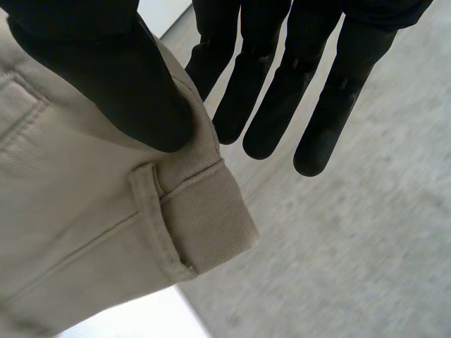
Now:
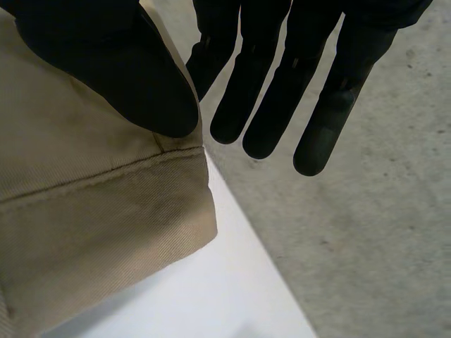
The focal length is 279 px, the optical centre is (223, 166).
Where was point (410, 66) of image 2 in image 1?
[338, 229]
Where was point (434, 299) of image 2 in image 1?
out of view
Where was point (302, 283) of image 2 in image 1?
out of view
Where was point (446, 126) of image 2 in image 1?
[378, 275]
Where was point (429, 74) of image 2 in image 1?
[353, 235]
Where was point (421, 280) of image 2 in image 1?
out of view
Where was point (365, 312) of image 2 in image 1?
out of view
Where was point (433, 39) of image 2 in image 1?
[348, 208]
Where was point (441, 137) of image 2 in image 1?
[377, 285]
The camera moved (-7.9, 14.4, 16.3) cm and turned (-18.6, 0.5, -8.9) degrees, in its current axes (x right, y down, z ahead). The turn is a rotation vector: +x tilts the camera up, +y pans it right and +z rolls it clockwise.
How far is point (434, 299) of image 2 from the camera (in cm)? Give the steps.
Match in image 1: out of view, so can't triangulate
Depth by eye ~ 46.5 cm
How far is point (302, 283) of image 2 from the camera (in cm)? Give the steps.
Match in image 1: out of view, so can't triangulate
Depth by eye ~ 53.5 cm
